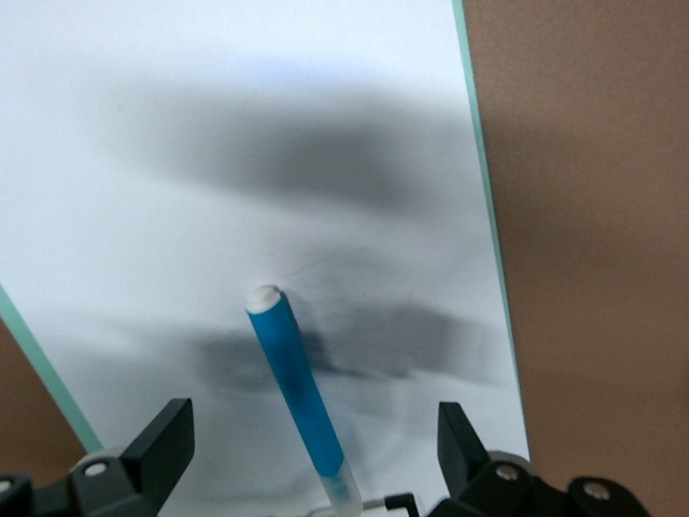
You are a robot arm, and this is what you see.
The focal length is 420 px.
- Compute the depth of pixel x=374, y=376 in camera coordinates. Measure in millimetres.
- Approx. 195 mm
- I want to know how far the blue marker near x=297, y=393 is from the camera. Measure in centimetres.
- Approx. 18.7 cm
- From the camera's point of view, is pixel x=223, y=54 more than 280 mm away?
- No
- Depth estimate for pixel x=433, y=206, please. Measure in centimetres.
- Approx. 16.6 cm
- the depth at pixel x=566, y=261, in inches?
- Approx. 6.9 in
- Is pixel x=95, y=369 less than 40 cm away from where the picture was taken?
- Yes
